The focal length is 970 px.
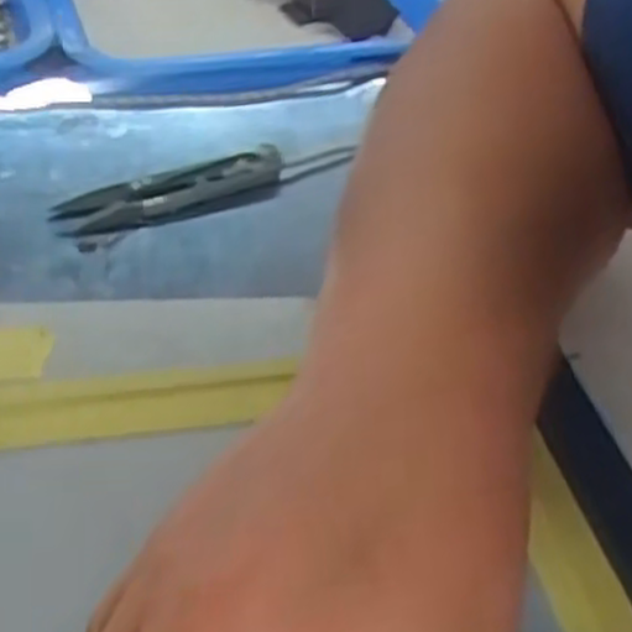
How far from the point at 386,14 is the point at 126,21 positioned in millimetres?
152

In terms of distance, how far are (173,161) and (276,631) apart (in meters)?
0.26

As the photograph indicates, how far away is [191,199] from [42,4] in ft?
0.65

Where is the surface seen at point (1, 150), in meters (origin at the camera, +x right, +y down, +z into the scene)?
(-0.139, -0.073, 0.417)

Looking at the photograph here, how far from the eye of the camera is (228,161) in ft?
1.40

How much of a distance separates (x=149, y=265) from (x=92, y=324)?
1.67 inches

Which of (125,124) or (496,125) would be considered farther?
(125,124)

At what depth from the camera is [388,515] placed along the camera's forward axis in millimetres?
223

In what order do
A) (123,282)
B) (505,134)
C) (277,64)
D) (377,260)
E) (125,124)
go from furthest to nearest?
(277,64), (125,124), (123,282), (505,134), (377,260)

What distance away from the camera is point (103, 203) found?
15.83 inches

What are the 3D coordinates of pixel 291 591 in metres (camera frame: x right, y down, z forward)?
(-0.006, 0.059, 0.210)

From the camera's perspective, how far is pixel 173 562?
0.725ft

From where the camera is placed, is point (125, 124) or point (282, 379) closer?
point (282, 379)

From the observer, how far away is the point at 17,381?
0.33 meters

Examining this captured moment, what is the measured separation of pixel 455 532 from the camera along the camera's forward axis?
0.739 feet

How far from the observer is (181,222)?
15.93 inches

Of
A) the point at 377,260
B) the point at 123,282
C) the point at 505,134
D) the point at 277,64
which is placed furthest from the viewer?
the point at 277,64

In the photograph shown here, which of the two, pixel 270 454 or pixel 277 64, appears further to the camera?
pixel 277 64

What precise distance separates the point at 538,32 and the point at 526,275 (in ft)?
0.39

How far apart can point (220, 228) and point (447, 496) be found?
208 mm

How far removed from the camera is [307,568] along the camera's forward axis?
21.3cm

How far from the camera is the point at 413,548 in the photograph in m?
0.22

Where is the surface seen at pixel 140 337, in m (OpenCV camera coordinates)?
(-0.065, 0.008, 0.355)
